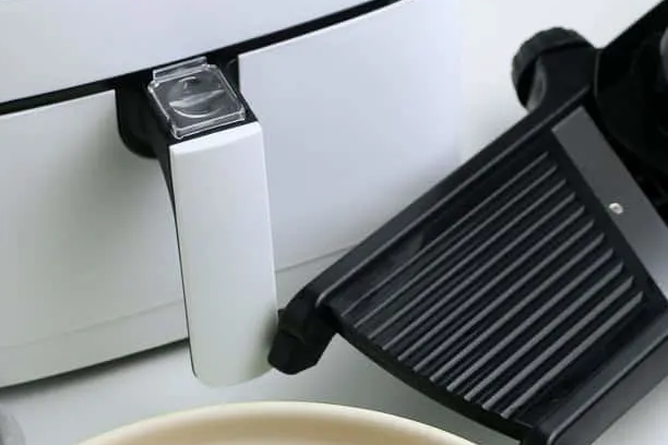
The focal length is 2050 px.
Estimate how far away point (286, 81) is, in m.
0.811
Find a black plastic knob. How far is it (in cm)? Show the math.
Location: (536, 53)
Edge pixels: (513, 83), (568, 28)
Size in the image = √((568 − 513)² + (83 − 28)²) = 78 px
Physical size ≈ 3.5 cm
Depth = focal length × physical size ÷ size in the image = 2050 × 3.5 ÷ 78 = 92.0 cm
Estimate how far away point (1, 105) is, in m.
0.765
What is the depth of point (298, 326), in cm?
81.8
